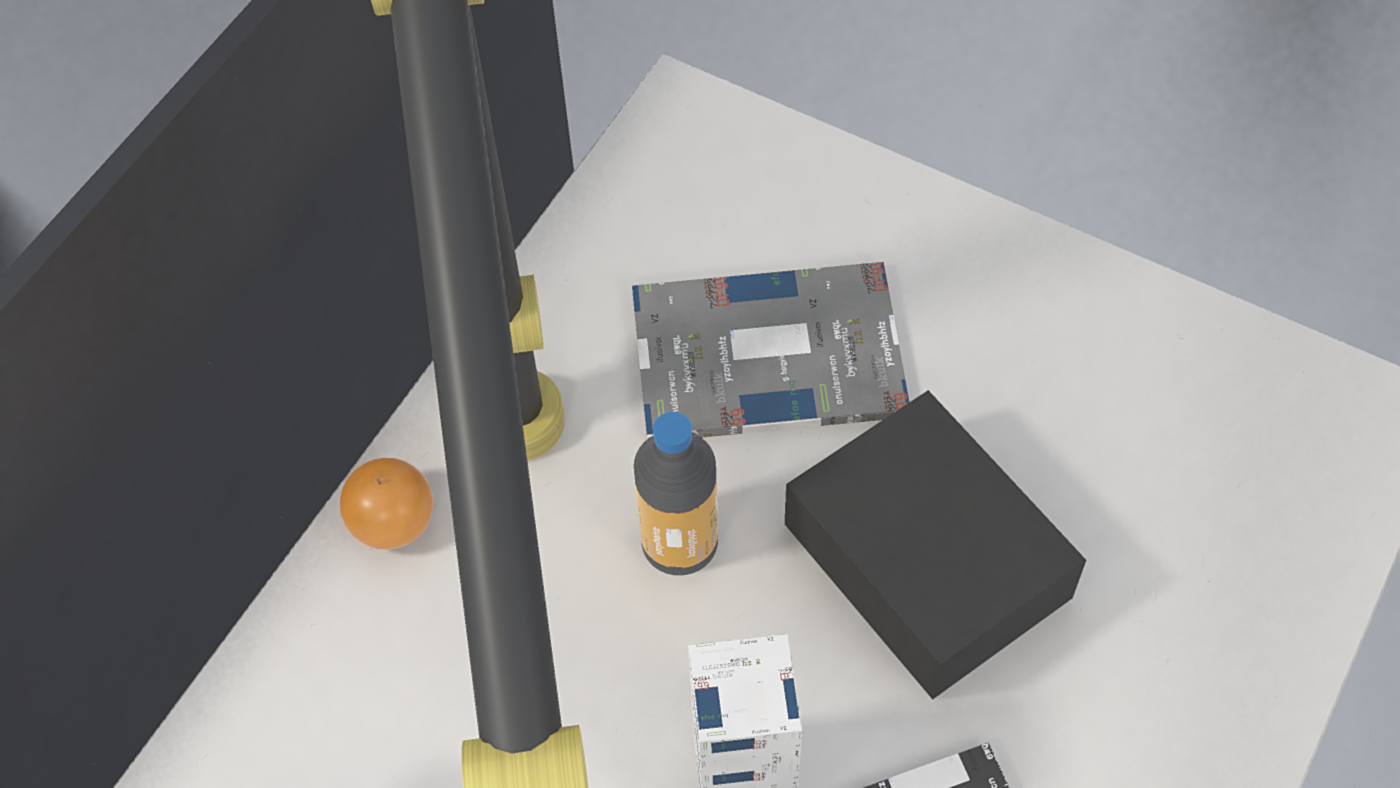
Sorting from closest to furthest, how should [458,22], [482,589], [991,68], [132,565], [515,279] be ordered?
[482,589]
[458,22]
[515,279]
[132,565]
[991,68]

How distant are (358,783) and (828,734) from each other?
38.1 cm

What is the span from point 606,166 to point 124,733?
71.2cm

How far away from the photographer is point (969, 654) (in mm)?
1492

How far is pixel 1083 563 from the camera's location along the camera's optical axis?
1.51 meters

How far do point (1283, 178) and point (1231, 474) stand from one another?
4.822 feet

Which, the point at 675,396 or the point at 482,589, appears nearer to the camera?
the point at 482,589

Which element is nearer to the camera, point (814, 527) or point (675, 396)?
point (814, 527)

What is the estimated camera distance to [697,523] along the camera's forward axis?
4.964ft

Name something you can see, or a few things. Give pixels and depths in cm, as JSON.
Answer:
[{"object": "book", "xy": [770, 350], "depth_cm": 168.6}]

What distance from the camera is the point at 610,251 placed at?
176.1 cm

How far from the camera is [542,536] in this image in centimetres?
160.9

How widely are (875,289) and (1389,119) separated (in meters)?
1.65

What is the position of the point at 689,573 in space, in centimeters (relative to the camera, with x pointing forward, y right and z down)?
(158.6, -0.9, 15.3)

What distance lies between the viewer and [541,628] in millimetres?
1067

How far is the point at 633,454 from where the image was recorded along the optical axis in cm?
164.8

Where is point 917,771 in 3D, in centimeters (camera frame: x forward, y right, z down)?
(148.1, 17.3, 30.0)

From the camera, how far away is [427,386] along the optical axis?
168.8 cm
